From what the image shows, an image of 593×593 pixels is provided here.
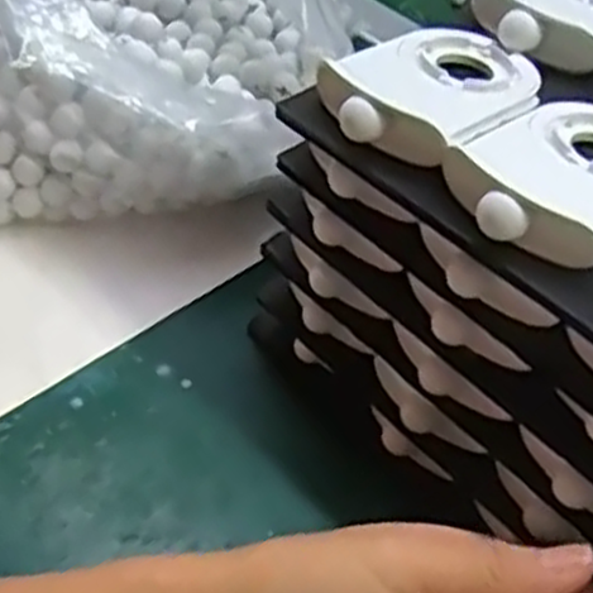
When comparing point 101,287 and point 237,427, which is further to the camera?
point 101,287

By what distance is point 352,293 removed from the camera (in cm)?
38.4

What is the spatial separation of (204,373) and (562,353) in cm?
16.4

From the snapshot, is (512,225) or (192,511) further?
(192,511)

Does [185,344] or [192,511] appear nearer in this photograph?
[192,511]

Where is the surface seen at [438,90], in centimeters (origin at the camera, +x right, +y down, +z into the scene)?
(4.9, -7.3, 34.5)

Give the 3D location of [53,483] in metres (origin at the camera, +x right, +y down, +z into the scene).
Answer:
(-0.100, 0.077, 0.377)

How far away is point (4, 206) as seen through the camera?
46.0 centimetres

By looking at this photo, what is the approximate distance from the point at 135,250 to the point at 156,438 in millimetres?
113

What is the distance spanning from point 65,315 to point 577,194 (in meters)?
0.236

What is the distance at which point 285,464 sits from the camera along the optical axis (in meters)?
0.396

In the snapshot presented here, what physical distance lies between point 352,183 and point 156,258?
0.151 metres

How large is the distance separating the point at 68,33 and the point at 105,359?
0.158 meters

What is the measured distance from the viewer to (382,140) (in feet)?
1.072

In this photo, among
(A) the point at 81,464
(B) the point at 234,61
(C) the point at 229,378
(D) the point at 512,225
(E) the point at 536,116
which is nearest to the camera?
(D) the point at 512,225

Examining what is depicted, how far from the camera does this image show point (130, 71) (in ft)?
1.418

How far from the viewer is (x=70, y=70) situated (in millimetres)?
425

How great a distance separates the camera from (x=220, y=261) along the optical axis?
1.556ft

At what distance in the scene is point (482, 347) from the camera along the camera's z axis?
1.131ft

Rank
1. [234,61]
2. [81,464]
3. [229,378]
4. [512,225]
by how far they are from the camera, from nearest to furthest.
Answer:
[512,225]
[81,464]
[229,378]
[234,61]

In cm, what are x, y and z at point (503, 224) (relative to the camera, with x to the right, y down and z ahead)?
(6.2, -2.2, 29.6)

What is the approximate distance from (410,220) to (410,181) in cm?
2.7

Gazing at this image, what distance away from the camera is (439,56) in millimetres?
370
